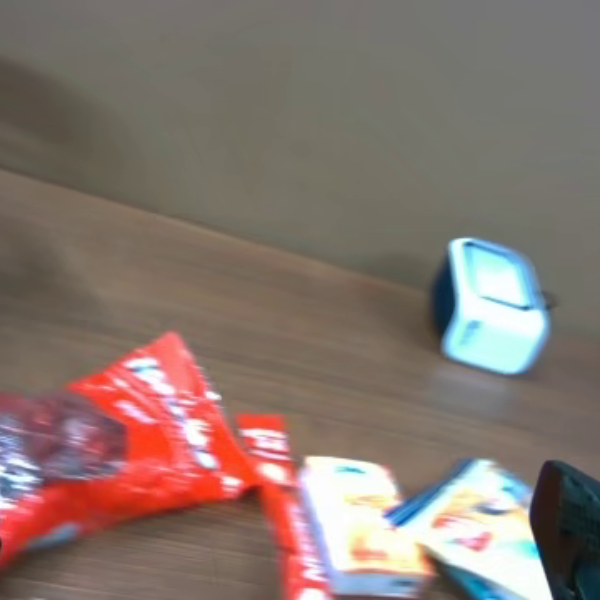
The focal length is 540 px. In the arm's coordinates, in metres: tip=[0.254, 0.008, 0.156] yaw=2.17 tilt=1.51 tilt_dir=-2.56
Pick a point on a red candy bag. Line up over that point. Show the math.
Red candy bag: pixel (102, 452)
Spot straight below the gripper: below the image
Gap right in the image ~ -0.039 m
Gap up in the image ~ 0.124 m
Image right, in the arm's axes = (cos(yaw), sin(yaw)) = (cos(2.17), sin(2.17)) = (-0.564, 0.826)
Image up, in the arm's axes = (-sin(yaw), cos(yaw)) = (-0.826, -0.564)
Move = gap right * image right + gap up * image up = -0.039 * (-0.564, 0.826) + 0.124 * (-0.826, -0.564) = (-0.080, -0.102) m
Goal = tip + move = (0.254, 0.008) + (-0.080, -0.102) = (0.174, -0.094) m
Length of the move = sqrt((-0.080)**2 + (-0.102)**2) = 0.130 m
Lined up to begin with (within 0.02 m)? 0.130 >= 0.02, so no
